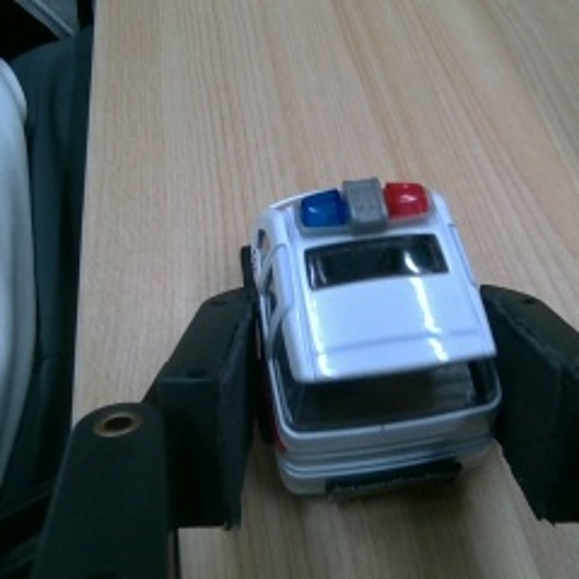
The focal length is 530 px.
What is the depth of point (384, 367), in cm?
6.4
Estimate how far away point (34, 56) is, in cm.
26.6
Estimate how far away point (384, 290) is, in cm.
6.8
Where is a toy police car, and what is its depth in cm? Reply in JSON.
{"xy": [372, 326], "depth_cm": 6.6}
